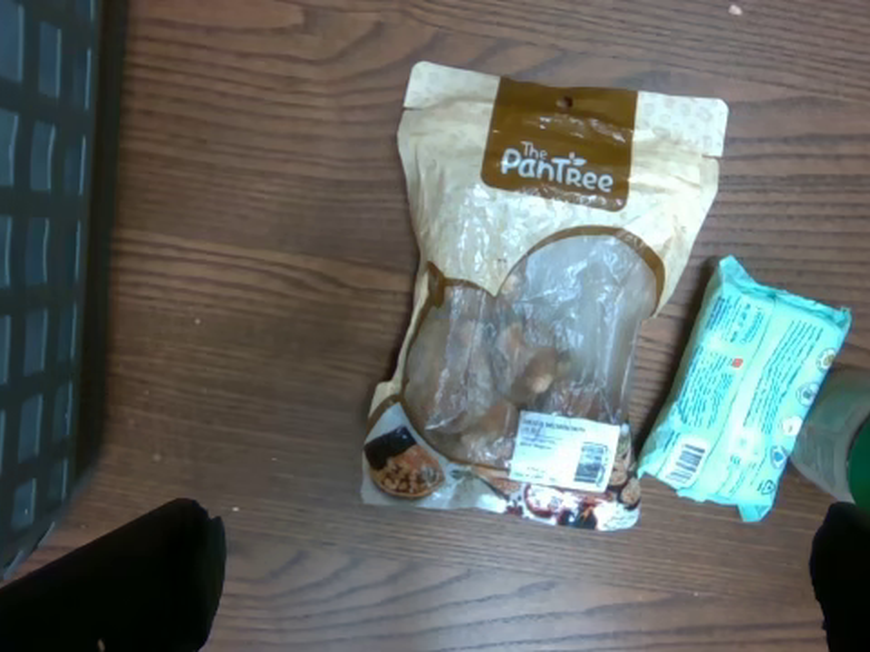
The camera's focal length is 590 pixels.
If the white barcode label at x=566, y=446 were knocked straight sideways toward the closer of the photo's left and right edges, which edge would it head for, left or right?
right
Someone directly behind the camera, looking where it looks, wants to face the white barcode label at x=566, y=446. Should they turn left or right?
right
